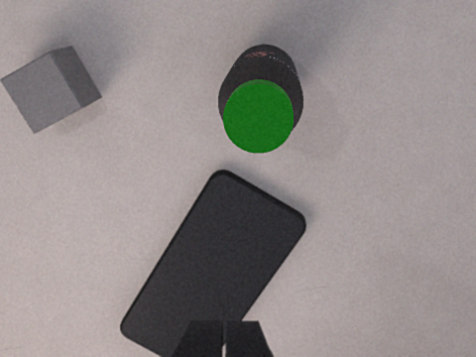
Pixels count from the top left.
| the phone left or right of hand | Left |
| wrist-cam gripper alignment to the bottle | Right 12mm; up 10mm |
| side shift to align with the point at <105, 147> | Left 90mm |
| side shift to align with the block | Left 110mm |
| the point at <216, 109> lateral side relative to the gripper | Left |
